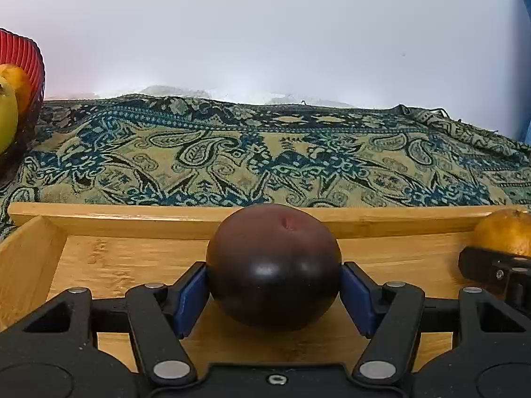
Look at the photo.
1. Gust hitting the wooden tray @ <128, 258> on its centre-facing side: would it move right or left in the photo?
left
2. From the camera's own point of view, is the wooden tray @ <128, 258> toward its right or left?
left
